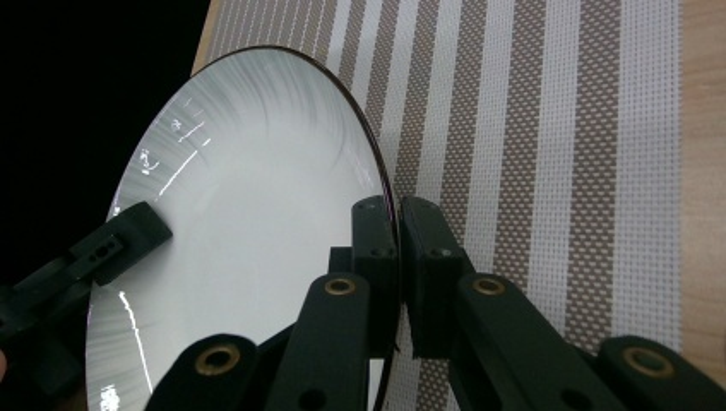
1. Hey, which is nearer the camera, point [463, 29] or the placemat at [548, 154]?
placemat at [548, 154]
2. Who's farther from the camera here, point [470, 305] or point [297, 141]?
point [297, 141]
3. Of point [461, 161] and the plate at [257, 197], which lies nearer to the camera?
point [461, 161]
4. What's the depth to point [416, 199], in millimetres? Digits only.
105
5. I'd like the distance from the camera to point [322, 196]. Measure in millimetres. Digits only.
143
